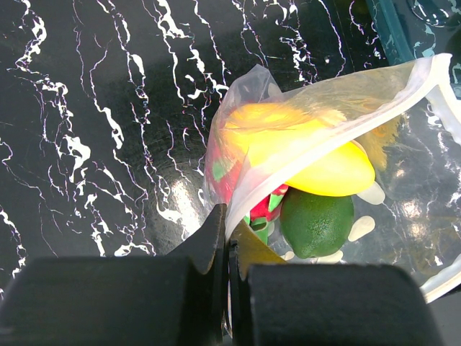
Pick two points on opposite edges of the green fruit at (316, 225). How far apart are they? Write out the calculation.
True size ≈ 6.4 cm
Edge pixels: (280, 221), (350, 230)
Size in the image = √((350 - 280)² + (230 - 221)²) = 71 px
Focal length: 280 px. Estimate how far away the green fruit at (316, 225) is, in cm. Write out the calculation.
Distance = focal length · true size / size in the image = 280 · 6.4 / 71 = 25.2 cm
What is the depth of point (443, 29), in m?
0.33
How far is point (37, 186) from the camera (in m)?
0.35
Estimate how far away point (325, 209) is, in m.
0.25
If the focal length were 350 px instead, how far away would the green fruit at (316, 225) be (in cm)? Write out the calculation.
Distance = focal length · true size / size in the image = 350 · 6.4 / 71 = 31.5 cm
